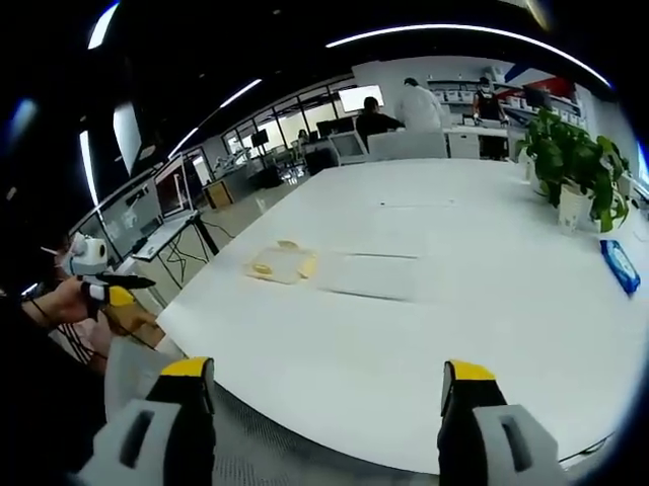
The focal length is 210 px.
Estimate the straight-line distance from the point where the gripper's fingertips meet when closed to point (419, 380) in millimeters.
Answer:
157

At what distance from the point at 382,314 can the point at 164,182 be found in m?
0.96

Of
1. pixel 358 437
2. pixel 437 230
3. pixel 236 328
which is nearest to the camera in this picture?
pixel 358 437

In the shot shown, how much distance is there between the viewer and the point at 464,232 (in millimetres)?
396

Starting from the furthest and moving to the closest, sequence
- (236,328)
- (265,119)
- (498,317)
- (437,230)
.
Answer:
(265,119) > (437,230) > (236,328) > (498,317)

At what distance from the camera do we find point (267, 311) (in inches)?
15.13

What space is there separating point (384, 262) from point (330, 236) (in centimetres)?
18.5

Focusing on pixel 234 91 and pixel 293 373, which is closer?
pixel 293 373

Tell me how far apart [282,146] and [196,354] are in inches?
240.37

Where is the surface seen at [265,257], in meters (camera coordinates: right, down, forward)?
(-0.158, -0.005, 0.545)

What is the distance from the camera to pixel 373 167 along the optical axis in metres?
1.01

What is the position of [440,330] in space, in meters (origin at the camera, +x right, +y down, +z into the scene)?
(0.158, 0.098, 0.251)

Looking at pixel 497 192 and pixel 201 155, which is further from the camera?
pixel 201 155

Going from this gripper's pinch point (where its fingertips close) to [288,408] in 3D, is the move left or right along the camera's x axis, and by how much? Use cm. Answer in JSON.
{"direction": "left", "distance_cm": 5.9}

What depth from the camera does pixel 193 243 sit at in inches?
130.49

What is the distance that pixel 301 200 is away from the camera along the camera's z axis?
0.85 m

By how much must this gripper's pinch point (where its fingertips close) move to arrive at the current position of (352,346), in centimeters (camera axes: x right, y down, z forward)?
(2.6, 6.6, 15.0)

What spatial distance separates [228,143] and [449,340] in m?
6.93

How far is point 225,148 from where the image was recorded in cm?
535.9

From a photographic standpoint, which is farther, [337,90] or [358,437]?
[337,90]

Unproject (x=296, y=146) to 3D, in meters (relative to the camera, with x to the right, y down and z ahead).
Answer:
(-0.754, -2.963, 4.981)

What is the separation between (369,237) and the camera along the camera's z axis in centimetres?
48.4

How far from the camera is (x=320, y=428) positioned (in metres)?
0.19

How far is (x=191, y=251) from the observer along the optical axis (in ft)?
9.94

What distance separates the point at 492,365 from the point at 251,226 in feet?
2.70

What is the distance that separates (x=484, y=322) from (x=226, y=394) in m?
0.40

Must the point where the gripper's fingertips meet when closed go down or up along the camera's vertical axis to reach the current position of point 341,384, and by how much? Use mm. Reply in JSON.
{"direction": "down", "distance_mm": 102}
